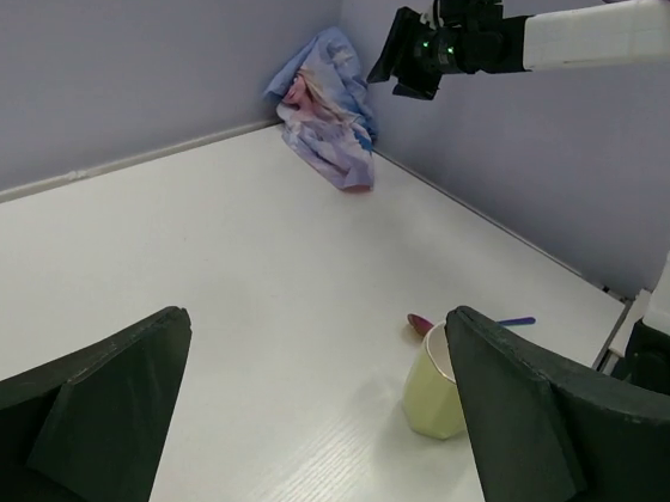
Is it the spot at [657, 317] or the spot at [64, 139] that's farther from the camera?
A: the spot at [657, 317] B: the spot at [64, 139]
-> B
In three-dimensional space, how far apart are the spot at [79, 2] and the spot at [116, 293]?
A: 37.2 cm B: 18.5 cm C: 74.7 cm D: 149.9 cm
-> A
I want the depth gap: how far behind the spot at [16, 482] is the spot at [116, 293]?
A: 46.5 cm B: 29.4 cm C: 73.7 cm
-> A
